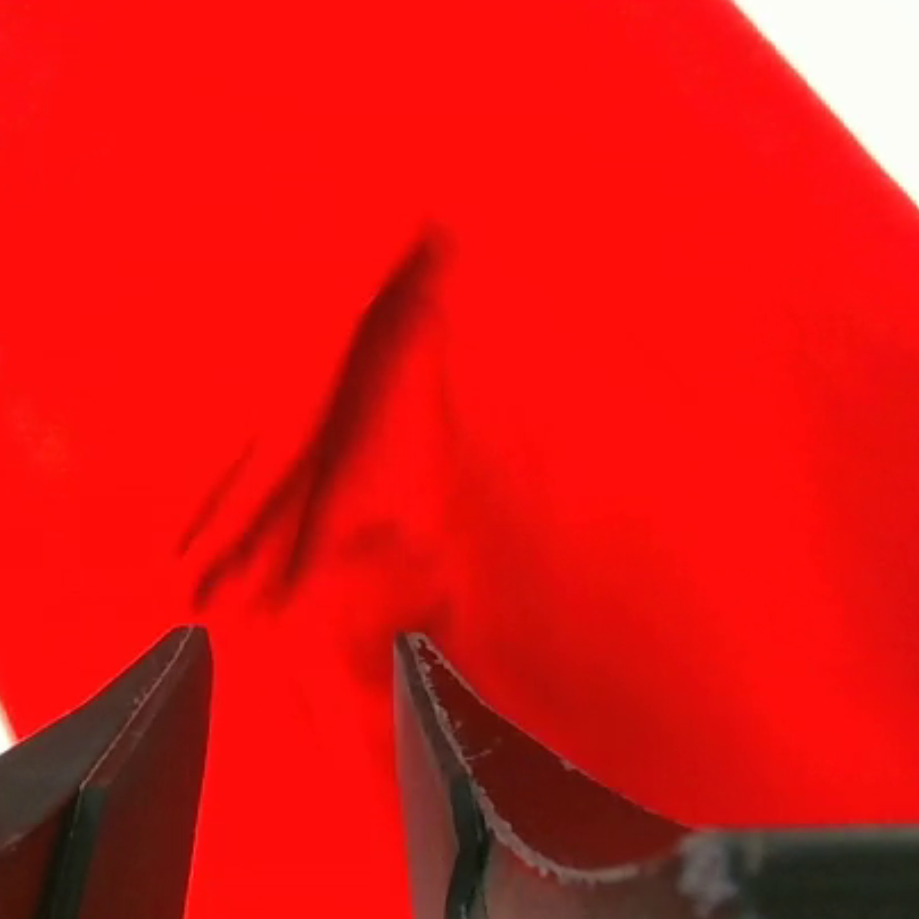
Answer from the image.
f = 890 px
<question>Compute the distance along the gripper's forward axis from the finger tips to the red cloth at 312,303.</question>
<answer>66 mm</answer>
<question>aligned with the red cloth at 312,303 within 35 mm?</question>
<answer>yes</answer>
